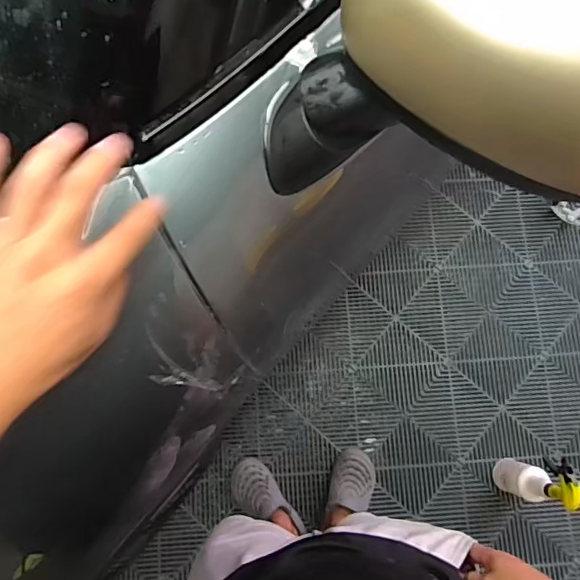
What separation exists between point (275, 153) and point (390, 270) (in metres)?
1.06

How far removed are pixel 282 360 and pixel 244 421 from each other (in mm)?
195

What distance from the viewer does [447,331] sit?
1372 millimetres

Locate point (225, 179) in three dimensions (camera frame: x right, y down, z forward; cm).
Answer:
(-5.3, -9.1, 41.0)

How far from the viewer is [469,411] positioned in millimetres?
1324

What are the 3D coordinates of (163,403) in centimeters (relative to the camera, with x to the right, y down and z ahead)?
(-12.8, 11.5, 49.4)

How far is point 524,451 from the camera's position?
1.29 metres

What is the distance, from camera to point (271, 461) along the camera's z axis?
1.31m

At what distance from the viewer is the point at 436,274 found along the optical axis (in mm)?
1395

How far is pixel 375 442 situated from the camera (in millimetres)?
1311

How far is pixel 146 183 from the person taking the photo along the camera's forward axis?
0.37 meters

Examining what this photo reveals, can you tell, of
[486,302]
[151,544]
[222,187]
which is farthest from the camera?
[486,302]

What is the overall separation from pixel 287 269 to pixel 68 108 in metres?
1.05

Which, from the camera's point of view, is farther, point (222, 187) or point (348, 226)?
point (348, 226)

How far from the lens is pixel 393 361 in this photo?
1365mm

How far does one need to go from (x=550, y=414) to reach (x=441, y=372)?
0.31 meters

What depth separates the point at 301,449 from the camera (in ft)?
4.32

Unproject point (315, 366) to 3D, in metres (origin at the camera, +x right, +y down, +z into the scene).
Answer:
(0.071, 0.217, 1.364)

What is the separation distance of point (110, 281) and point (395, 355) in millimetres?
1170

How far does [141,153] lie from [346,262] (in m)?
1.07

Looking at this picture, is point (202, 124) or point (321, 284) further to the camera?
point (321, 284)

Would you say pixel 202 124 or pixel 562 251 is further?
pixel 562 251

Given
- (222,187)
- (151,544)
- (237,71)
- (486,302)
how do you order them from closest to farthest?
(237,71), (222,187), (151,544), (486,302)
